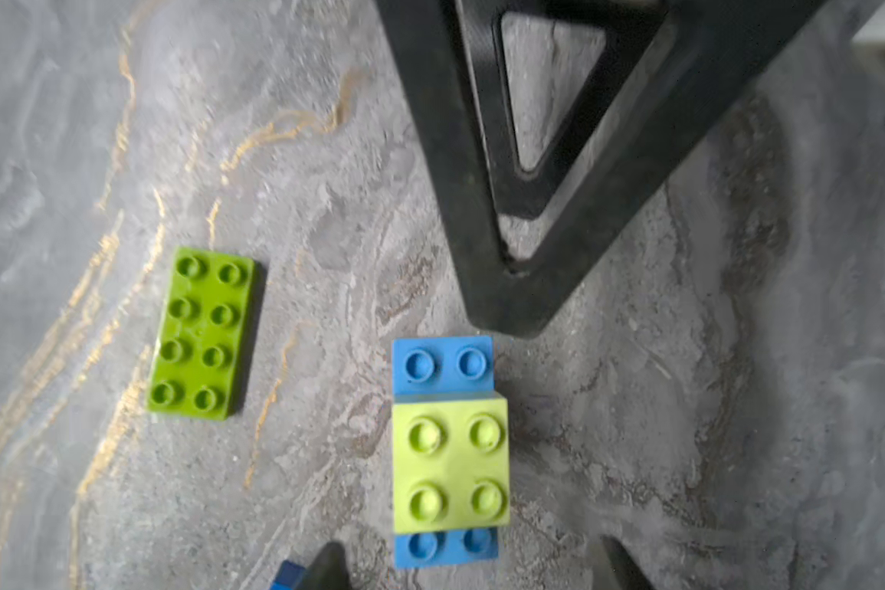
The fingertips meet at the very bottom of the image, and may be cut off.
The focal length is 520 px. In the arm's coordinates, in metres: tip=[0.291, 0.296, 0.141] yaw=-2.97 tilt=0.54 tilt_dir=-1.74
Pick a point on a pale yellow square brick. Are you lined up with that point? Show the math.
Pale yellow square brick: at (450, 470)
Spot straight below the gripper: (445, 486)
Offset right in the image ~ 0.002 m
Offset up in the image ~ 0.004 m
Image right, in the arm's axes = (cos(yaw), sin(yaw)) = (cos(-2.97), sin(-2.97)) = (-0.985, -0.171)
Image up, in the arm's axes = (-sin(yaw), cos(yaw)) = (0.171, -0.985)
Move = offset right * image right + offset up * image up = 0.002 * (-0.985, -0.171) + 0.004 * (0.171, -0.985) = (-0.001, -0.004) m
New position = tip + move = (0.291, 0.296) + (-0.001, -0.004) = (0.290, 0.292) m
Length of the move = sqrt((-0.001)**2 + (-0.004)**2) = 0.004 m
Lined up (within 0.02 m)? 0.004 < 0.02, so yes
